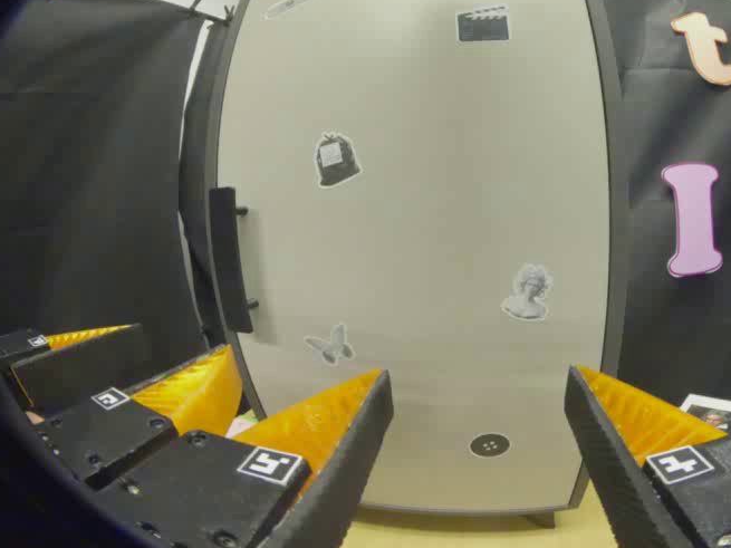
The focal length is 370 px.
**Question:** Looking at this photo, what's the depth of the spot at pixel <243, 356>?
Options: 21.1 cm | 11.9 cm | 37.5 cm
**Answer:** 37.5 cm

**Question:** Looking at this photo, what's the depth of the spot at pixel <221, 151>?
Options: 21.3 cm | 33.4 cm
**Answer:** 33.4 cm

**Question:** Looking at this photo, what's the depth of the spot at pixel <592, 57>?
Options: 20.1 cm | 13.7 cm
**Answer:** 20.1 cm

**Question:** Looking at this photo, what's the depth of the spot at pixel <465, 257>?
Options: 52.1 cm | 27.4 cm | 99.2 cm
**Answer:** 27.4 cm

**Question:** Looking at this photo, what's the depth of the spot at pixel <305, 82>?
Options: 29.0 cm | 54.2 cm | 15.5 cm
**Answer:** 29.0 cm

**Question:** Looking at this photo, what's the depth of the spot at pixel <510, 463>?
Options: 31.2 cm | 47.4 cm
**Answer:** 31.2 cm

